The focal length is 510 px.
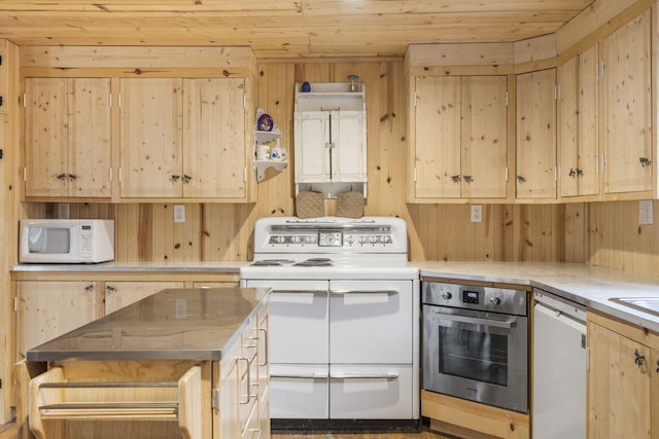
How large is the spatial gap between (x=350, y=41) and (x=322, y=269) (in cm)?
145

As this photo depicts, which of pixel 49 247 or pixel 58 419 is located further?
pixel 49 247

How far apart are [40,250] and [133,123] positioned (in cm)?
97

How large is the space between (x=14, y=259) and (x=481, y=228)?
3031 mm

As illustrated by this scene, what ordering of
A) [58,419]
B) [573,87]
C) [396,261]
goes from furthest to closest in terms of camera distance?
[396,261], [573,87], [58,419]

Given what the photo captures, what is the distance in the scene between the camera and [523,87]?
3.14 m

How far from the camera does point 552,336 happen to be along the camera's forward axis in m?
2.23

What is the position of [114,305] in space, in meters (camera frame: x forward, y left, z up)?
(3.07, 1.30, -0.52)

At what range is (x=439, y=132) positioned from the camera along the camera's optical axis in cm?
321

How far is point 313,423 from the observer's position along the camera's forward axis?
294 centimetres

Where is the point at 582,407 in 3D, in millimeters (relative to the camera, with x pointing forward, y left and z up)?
(2008, -1000, -745)

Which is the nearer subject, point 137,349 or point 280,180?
point 137,349

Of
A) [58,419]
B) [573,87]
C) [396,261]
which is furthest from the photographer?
[396,261]

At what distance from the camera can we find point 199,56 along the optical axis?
324cm

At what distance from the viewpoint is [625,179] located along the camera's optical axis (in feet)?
7.66

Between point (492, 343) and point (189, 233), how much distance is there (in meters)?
2.15

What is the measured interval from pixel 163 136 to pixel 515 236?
2.44 metres

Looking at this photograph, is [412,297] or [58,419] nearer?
[58,419]

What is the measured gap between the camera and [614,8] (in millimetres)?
2416

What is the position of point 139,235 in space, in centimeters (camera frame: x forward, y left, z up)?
(360, 135, -12)

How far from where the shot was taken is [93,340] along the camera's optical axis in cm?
125

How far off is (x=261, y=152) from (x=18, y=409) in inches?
101

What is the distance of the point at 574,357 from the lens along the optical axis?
6.75 feet
